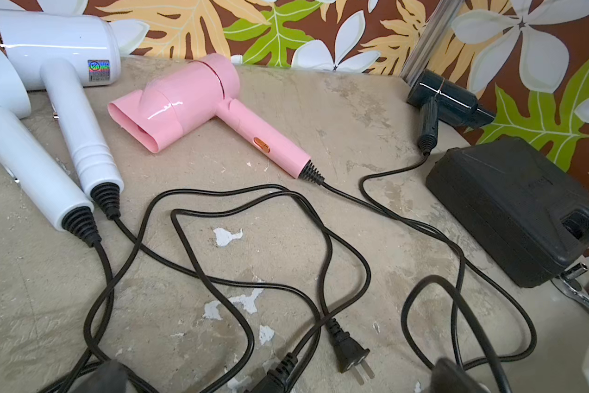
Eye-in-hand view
Question: Which side edge, left or right, could the pink blow dryer reach only after the longer sideways trip?
Answer: right

Question: If only the pink blow dryer can be moved, which way, left or right, should it go in the camera image to line up with the gripper?
Answer: right

